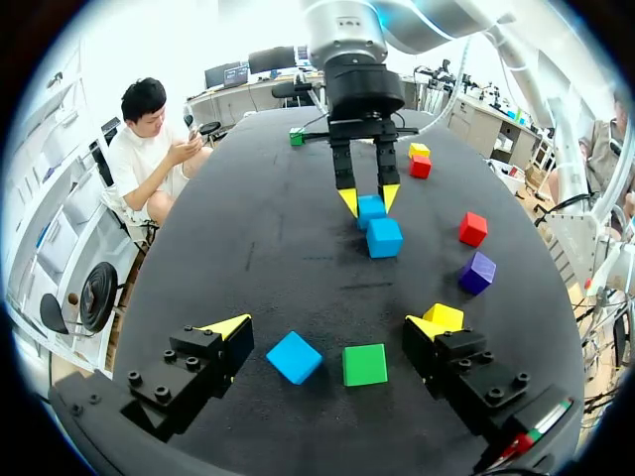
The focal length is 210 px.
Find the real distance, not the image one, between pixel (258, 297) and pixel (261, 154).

approx 0.312 m

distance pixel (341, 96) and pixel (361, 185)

The distance is about 0.173 m.

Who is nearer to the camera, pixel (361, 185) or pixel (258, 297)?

I'd say pixel (258, 297).

